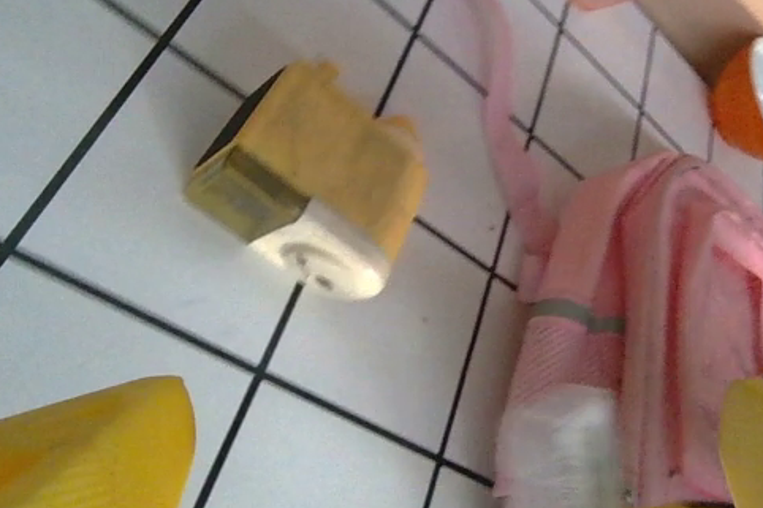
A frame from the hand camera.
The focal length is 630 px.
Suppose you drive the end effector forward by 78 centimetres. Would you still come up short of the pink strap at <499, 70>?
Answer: Nope
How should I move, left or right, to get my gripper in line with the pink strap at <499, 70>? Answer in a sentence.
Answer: The pink strap at <499, 70> lies to the gripper's right.
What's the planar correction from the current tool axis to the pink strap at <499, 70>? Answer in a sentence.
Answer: The alignment correction needed for the pink strap at <499, 70> in the gripper's frame is 3.1 centimetres to the right and 4.0 centimetres down.
